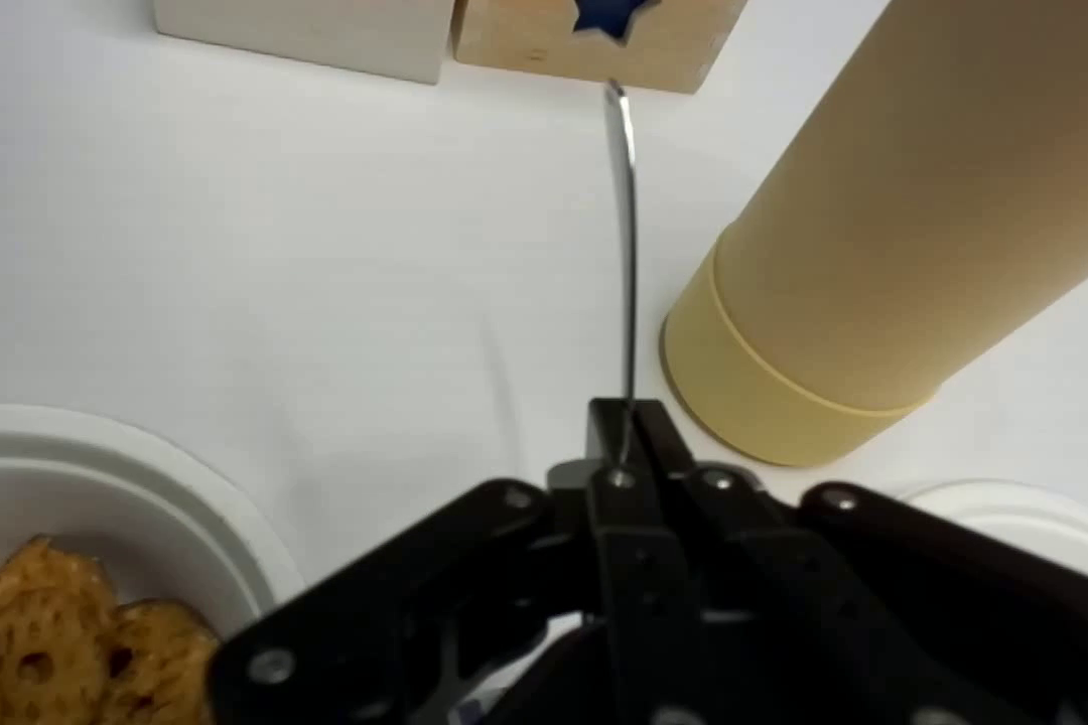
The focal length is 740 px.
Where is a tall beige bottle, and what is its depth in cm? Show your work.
Location: (916, 241)
Edge pixels: (799, 130), (1043, 309)
Size in the image = √((1043 - 799)² + (309 - 130)²) = 303 px
Real size ≈ 8.6 cm
Depth = focal length × real size / size in the image = 740 × 8.6 / 303 = 21.0 cm
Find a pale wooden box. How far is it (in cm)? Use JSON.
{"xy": [528, 40], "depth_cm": 37.9}
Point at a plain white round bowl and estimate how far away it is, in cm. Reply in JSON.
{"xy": [161, 492], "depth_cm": 16.4}
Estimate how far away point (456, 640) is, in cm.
10.7
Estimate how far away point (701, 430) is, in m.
0.295
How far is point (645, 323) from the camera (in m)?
0.319
